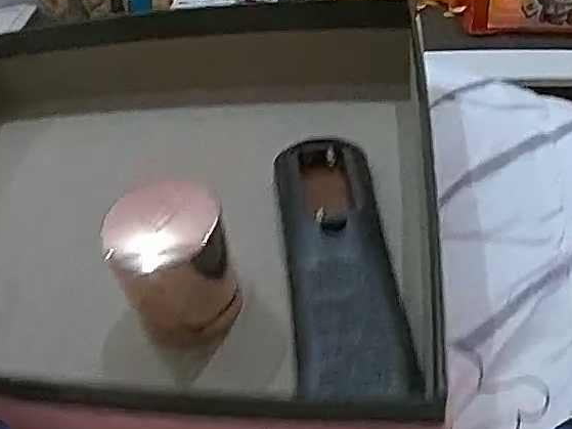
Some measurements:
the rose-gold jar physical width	4.2 cm
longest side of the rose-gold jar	6.5 cm
